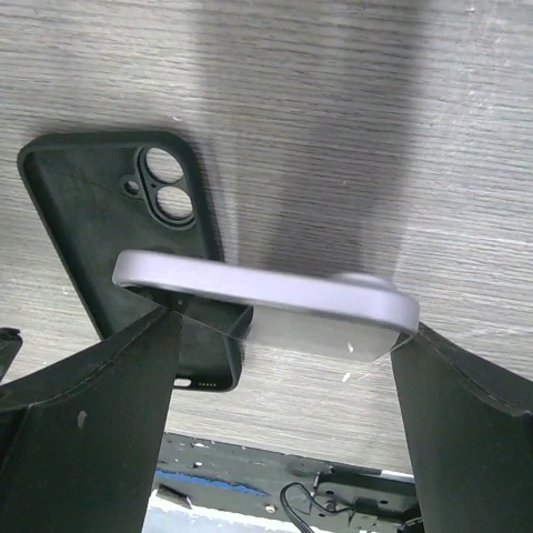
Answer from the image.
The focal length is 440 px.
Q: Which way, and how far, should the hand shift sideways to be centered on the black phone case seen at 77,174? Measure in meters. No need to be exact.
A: 0.09 meters to the left.
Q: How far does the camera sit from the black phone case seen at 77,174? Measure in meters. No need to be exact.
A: 0.18 meters.
